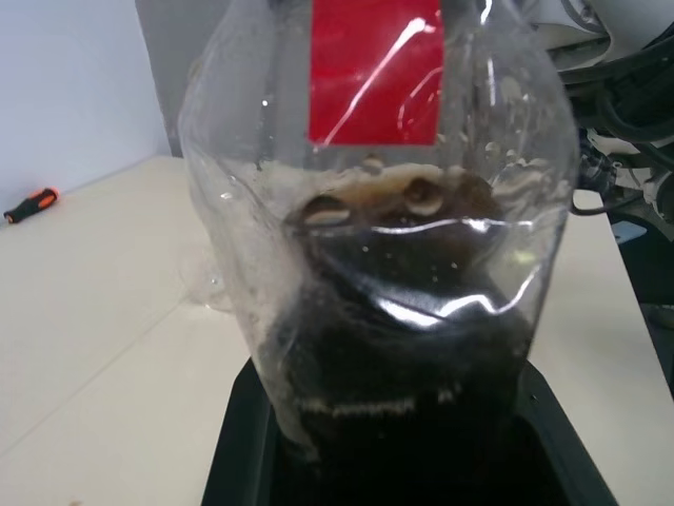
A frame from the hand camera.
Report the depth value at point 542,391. 0.071 m
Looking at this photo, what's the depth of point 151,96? 0.810 m
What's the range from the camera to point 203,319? 0.381 m
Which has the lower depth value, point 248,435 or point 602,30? point 248,435
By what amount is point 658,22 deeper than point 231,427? 0.114 m
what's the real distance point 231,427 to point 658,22 0.232 m
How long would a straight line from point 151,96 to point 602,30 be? 0.817 m
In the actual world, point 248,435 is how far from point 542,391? 0.050 m
